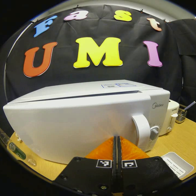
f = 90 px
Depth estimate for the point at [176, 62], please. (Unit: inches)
Around 21.6 inches.
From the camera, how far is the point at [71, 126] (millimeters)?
It's about 127 millimeters away.
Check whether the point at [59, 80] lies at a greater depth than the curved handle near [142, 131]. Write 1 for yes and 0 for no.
1
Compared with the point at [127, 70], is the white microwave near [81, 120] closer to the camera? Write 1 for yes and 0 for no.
1
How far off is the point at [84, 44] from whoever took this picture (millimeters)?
Roughly 530 millimeters.
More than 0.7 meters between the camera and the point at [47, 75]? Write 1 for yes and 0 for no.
0
